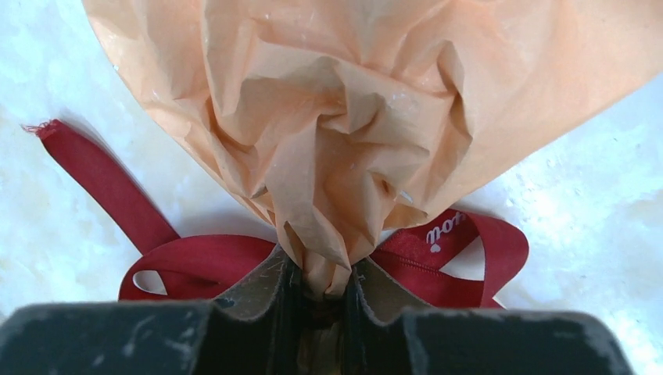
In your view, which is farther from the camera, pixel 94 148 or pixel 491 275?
pixel 94 148

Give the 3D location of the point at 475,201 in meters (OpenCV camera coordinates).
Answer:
(0.061, 0.005, 0.143)

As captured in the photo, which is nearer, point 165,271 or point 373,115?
point 373,115

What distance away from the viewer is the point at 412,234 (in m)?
0.147

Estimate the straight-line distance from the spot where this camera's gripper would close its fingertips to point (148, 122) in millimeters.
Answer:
100

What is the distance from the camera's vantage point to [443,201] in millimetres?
92

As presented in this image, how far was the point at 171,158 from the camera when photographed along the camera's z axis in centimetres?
16.3

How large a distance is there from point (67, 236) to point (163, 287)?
0.204ft

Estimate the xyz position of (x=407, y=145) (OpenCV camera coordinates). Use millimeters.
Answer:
(18, -10, 79)

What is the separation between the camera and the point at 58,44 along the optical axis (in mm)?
160

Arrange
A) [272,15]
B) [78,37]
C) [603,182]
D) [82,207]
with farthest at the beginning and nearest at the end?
[82,207] > [78,37] > [603,182] > [272,15]

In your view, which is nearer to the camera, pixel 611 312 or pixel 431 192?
pixel 431 192

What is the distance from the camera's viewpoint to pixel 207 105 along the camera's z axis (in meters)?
0.084

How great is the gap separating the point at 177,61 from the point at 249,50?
2.2 cm

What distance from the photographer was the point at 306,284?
0.100 m

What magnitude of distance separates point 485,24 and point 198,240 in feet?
0.477

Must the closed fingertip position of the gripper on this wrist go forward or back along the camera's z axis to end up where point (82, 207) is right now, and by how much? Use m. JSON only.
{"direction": "forward", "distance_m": 0.030}

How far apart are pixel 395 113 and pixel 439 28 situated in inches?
0.75

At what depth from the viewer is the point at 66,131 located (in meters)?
0.165

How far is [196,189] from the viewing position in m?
0.165

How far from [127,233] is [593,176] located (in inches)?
8.47

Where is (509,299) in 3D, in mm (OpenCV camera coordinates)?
(80, 49, 150)

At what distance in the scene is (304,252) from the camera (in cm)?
9.9

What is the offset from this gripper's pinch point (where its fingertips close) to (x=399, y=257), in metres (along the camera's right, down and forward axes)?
(0.034, 0.010, 0.003)

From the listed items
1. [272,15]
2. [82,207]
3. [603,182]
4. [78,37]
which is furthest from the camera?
[82,207]

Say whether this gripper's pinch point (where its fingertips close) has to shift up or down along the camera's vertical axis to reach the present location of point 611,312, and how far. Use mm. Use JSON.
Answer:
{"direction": "down", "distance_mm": 32}

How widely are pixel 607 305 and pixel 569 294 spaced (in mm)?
16
